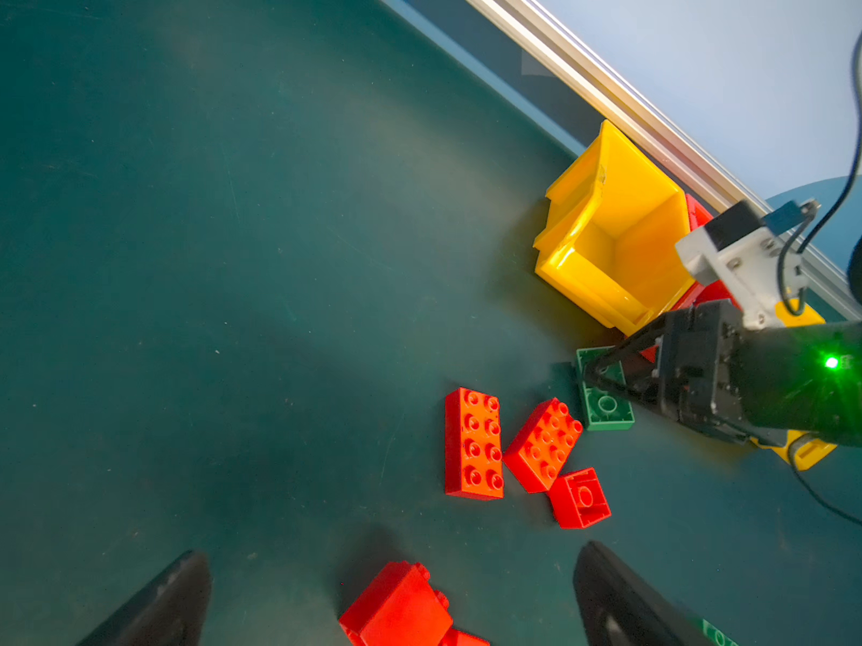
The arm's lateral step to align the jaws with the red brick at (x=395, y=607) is 0.5 cm to the right.
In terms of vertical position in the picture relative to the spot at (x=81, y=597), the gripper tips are further up.
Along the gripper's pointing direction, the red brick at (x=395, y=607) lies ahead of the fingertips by 3.7 cm.
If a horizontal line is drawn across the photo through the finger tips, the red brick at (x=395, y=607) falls below it.
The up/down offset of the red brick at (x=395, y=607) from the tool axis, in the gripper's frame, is 8.7 cm down.
